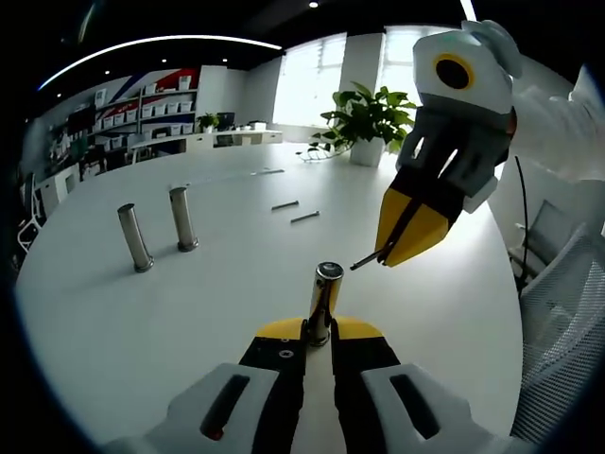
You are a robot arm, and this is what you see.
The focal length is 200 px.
- I want to know how far pixel (220, 108) is from the camera. Give it in mm.
- 4270 millimetres
- depth from camera for pixel (431, 126)
Give it in mm.
- 121 millimetres
- Pixel (411, 204) — depth in mm?
- 119 millimetres
- What's the camera's distance to pixel (438, 230) in mm?
- 102 millimetres
- pixel (251, 312) or pixel (330, 280) nearer to camera
- Pixel (330, 280)
- What is the Euclidean distance between pixel (411, 204) and pixel (438, 230) in mm?
- 25 millimetres
